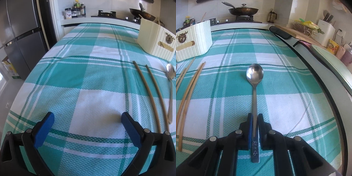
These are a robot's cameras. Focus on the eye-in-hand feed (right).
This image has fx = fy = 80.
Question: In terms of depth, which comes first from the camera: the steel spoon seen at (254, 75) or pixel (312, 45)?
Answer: The steel spoon seen at (254, 75).

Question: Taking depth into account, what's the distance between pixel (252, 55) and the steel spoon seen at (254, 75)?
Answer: 4.5 inches.

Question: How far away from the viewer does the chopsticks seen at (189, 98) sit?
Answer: 4.5 inches.

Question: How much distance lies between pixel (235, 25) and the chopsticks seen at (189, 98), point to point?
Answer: 25.8 inches.

